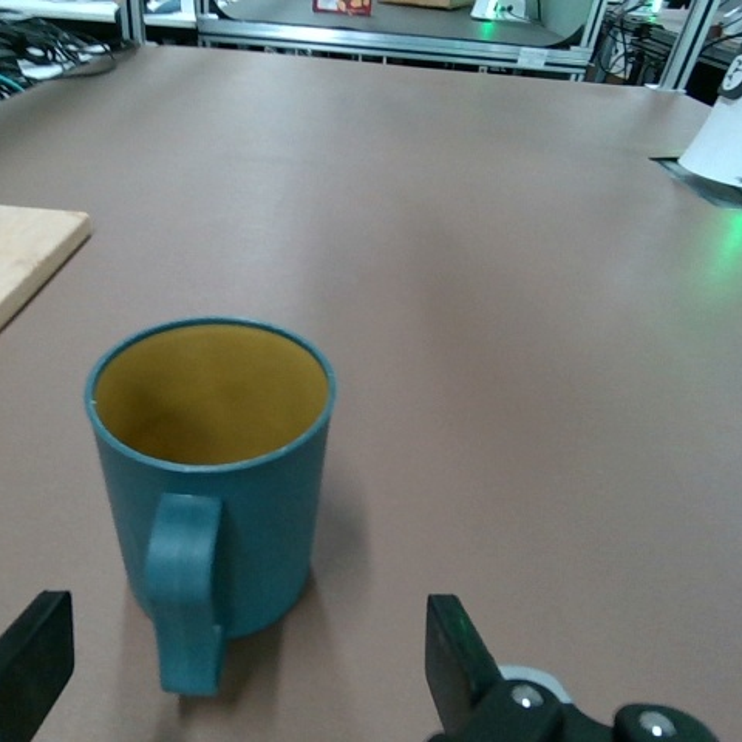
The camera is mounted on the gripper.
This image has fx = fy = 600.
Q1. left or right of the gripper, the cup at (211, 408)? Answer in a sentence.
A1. Horizontally, the cup at (211, 408) is offset from the gripper to the left.

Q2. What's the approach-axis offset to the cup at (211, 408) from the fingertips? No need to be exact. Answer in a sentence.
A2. Along the gripper's pointing direction, the cup at (211, 408) lies ahead of the fingertips by 8 centimetres.

